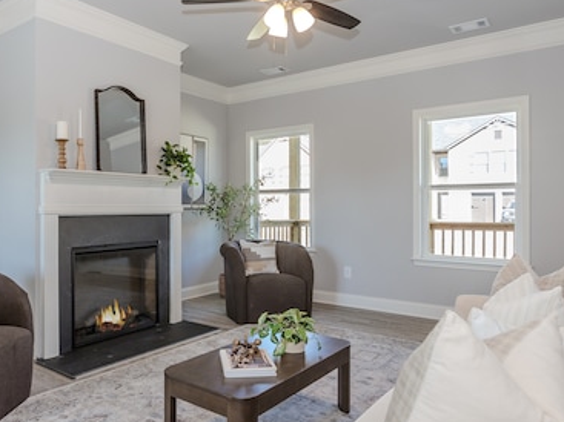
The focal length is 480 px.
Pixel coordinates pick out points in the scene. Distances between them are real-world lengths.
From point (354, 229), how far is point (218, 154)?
6.54 ft

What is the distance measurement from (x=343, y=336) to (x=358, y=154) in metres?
2.10

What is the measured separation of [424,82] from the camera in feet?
16.6

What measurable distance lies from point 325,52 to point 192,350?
10.4 feet

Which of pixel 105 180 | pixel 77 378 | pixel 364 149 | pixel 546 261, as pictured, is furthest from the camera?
pixel 364 149

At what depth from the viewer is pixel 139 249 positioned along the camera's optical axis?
417 centimetres

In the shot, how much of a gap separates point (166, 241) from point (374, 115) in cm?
259

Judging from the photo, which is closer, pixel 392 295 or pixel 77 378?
pixel 77 378

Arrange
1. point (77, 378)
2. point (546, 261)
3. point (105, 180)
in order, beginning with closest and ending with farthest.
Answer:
point (77, 378), point (105, 180), point (546, 261)

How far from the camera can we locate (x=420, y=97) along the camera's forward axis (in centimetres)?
507

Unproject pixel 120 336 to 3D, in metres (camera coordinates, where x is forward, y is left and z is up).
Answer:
(3.92, 1.36, -1.06)

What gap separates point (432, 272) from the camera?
16.5ft

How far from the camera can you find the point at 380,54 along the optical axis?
509 cm

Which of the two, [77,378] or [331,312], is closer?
[77,378]

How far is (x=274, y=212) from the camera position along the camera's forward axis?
6.14 m

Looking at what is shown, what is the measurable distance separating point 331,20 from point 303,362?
2.05 m

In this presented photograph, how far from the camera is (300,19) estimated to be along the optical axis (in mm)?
2794

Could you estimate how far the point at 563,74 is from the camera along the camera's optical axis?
14.6 feet

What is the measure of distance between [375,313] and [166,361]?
8.17 ft

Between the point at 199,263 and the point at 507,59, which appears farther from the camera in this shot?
the point at 199,263

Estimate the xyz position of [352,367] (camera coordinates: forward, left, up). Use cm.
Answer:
(345, -48, -109)

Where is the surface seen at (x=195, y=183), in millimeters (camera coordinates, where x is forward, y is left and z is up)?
(5660, 1036, 329)

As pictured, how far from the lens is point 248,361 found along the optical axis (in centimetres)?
226
